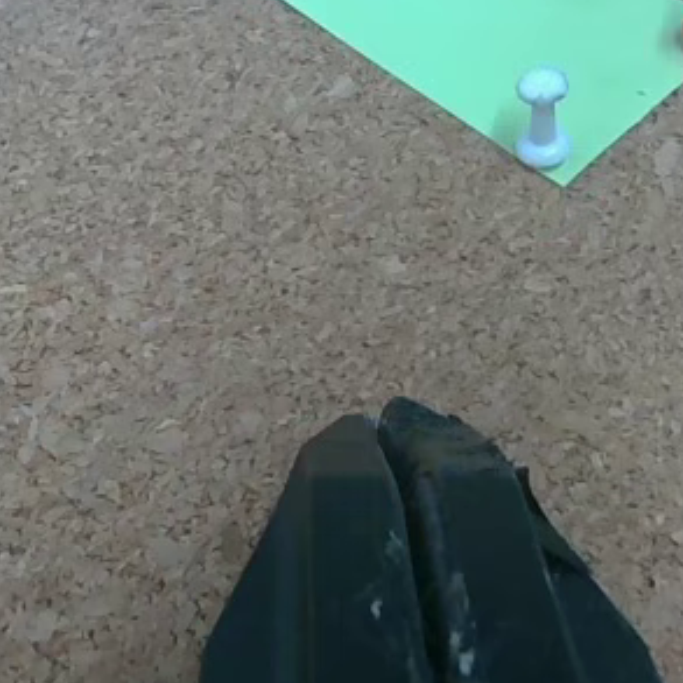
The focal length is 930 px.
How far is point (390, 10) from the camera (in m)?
0.153
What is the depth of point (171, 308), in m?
0.119
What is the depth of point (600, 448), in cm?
10.8
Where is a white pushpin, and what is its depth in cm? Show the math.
Position in the image: (544, 148)
Opposite edges: (543, 68), (543, 169)
Apparent size = 169 − 68 = 101 px
Actual size ≈ 1.4 cm
Depth = focal length × actual size / apparent size = 930 × 1.4 / 101 = 12.9 cm
